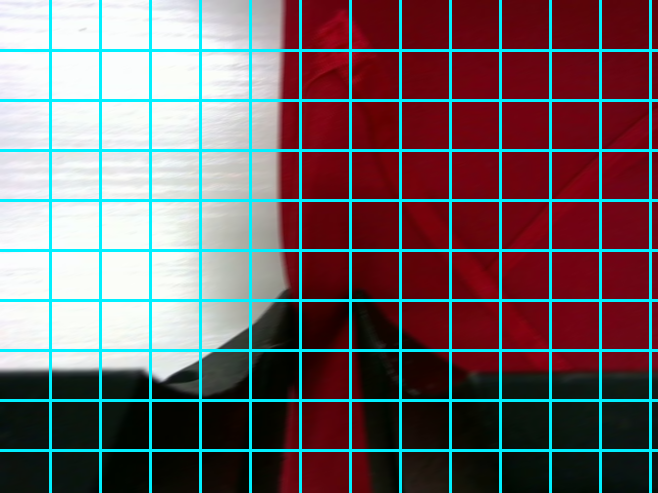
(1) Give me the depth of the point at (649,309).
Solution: About 7.3 in.
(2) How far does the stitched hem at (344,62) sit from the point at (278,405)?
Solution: About 4.3 in.
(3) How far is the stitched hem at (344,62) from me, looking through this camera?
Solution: Estimated at 5.3 in.
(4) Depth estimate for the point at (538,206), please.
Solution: Its depth is about 6.4 in.
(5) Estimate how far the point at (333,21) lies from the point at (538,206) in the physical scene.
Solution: About 4.2 in apart.
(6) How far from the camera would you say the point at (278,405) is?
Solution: 4.0 in.
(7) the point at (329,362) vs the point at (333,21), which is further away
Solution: The point at (329,362) is further away.
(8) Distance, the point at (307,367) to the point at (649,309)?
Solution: Close to 6.4 in.
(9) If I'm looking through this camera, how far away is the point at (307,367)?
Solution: I'd say 5.9 in.
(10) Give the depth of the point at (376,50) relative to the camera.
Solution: Somewhere near 5.3 in.
